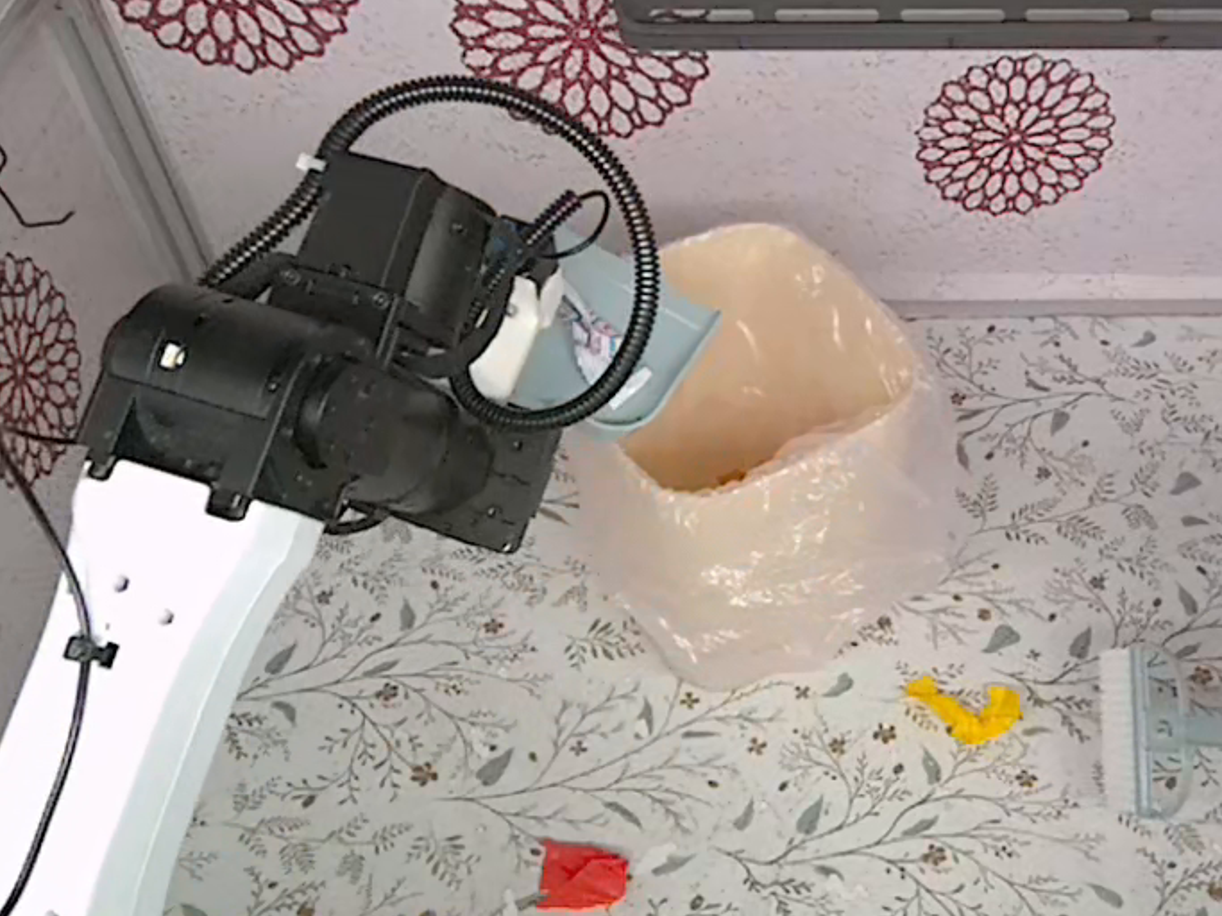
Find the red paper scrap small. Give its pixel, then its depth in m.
(568, 875), 0.891 m
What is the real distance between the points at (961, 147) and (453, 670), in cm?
60.5
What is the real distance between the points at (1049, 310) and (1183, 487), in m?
0.23
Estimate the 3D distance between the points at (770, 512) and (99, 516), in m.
0.42
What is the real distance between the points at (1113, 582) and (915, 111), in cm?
42.4
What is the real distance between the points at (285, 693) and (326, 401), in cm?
63.2
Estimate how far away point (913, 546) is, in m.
0.84
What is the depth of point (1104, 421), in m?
1.16
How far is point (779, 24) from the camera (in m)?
0.95
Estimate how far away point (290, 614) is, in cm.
103.2
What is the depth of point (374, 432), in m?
0.47
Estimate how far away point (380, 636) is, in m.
1.02
